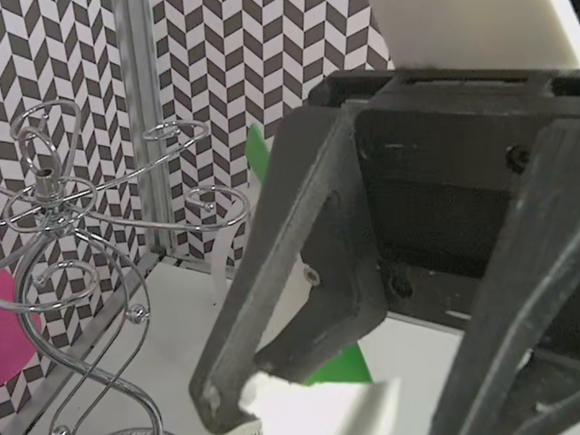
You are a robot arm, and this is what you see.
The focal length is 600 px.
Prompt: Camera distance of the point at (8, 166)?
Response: about 0.572 metres

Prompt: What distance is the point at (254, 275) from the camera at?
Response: about 0.137 metres

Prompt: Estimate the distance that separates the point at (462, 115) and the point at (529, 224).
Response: about 0.034 metres

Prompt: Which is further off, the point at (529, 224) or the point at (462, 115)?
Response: the point at (462, 115)

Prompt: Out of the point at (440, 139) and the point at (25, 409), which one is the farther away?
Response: the point at (25, 409)

